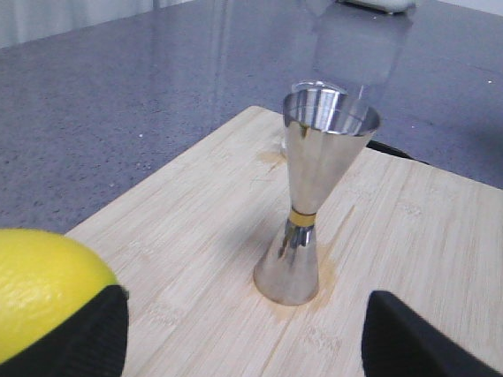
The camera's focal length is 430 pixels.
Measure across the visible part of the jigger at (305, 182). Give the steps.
Real span ~ 12.2 cm
Opposite edges: (264, 295), (339, 92)
Span in the image = sqrt((339 - 264)**2 + (295 - 92)**2) = 216 px
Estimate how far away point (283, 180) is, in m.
0.360
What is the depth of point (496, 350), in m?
0.247
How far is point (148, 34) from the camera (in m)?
0.662
